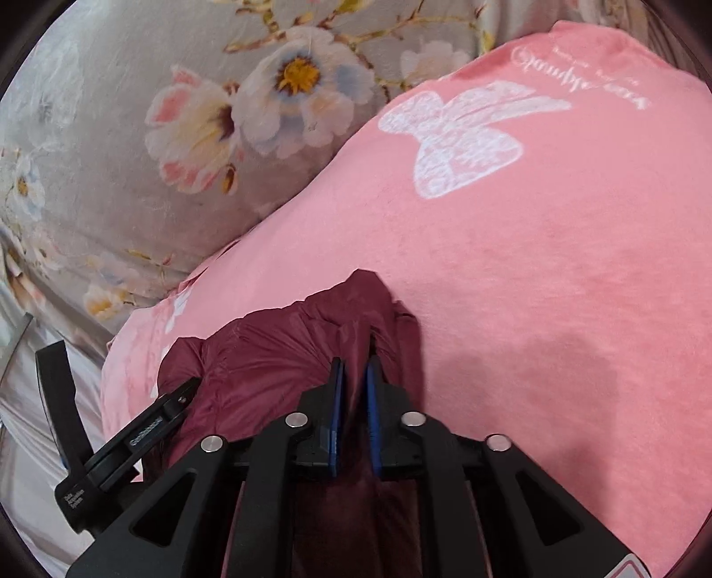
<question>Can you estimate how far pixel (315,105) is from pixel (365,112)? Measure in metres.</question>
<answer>0.093 metres.</answer>
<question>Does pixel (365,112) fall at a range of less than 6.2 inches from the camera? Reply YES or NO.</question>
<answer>NO.</answer>
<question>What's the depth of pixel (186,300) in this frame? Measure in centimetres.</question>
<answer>50.0 centimetres.</answer>
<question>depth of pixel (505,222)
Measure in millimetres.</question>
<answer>154 millimetres.</answer>
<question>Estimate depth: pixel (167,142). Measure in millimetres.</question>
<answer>293 millimetres.</answer>
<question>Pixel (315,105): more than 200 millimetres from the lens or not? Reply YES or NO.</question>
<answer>YES.</answer>
